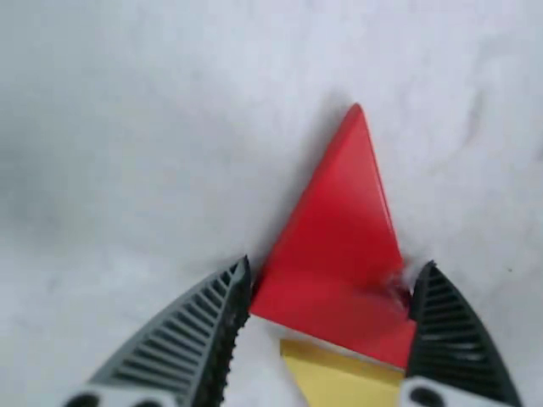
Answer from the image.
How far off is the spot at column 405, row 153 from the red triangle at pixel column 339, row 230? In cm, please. Looks like 2.9 cm.
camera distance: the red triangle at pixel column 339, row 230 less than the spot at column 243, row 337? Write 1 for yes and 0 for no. 1
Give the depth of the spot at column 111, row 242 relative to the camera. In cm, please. I'd estimate 12.6 cm.
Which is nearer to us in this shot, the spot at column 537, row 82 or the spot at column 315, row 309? The spot at column 537, row 82 is closer.
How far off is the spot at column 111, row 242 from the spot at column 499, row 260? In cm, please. I get 12.6 cm.
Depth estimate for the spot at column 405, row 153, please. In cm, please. Depth: 11.0 cm.
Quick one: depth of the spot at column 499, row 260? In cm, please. I'd estimate 12.5 cm.
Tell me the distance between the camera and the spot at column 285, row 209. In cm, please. Looks like 11.9 cm.
